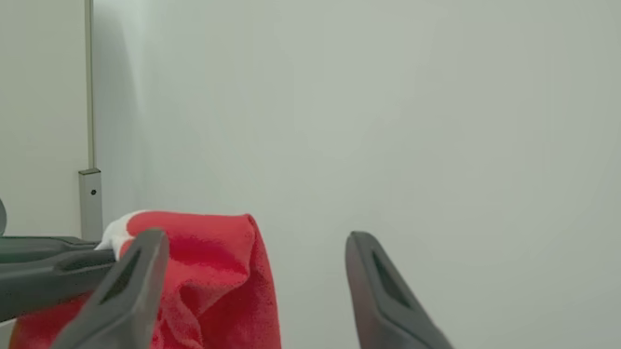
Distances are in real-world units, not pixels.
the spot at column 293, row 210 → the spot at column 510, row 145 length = 37.0 centimetres.
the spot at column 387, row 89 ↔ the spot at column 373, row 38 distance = 7.7 centimetres.
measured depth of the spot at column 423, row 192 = 66.7 centimetres.
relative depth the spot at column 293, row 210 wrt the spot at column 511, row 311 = 20.3 centimetres.
